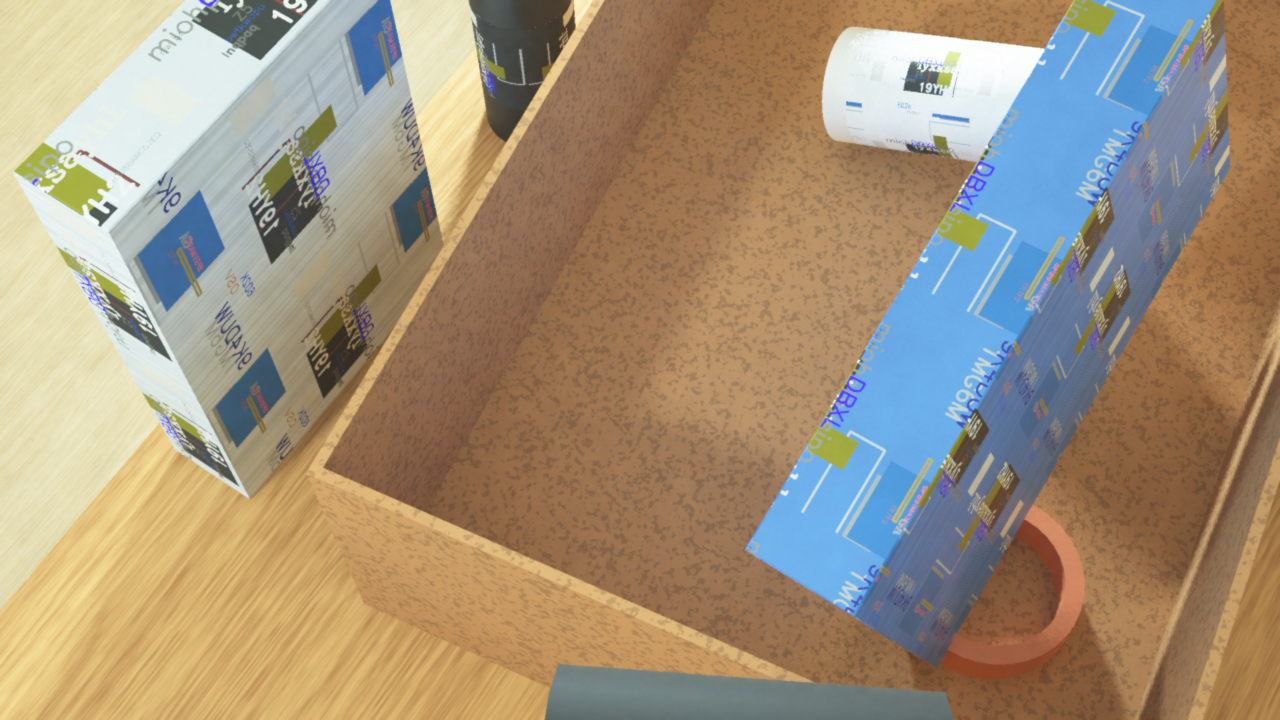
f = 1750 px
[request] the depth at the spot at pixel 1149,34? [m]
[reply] 0.738 m
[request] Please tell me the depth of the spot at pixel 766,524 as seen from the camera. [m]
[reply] 0.735 m
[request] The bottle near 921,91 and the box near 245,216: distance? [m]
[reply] 0.395 m
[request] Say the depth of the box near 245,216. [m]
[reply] 0.817 m
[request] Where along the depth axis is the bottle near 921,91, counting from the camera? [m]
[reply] 0.993 m
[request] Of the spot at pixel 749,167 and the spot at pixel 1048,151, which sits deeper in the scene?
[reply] The spot at pixel 749,167
